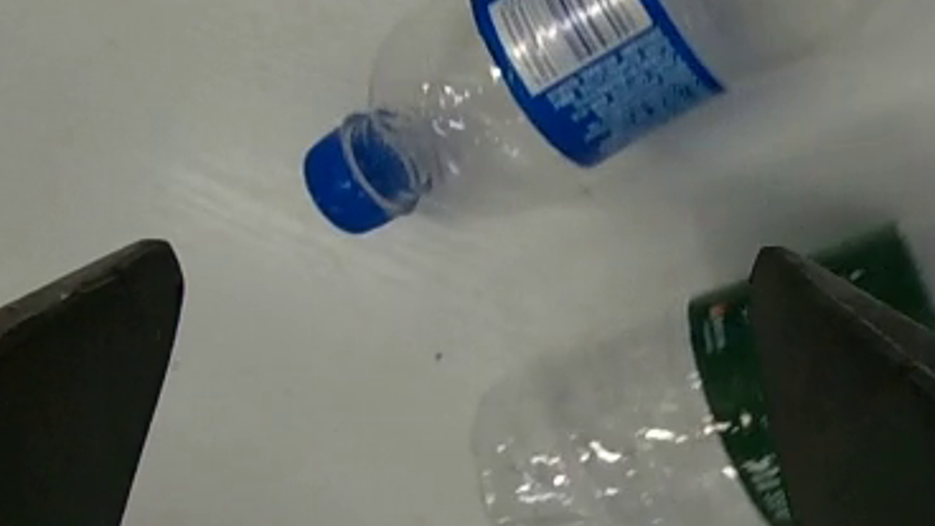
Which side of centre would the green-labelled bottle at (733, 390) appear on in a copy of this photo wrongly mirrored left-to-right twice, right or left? Right
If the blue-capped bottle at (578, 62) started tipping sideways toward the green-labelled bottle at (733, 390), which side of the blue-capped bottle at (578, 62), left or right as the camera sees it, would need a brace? Right
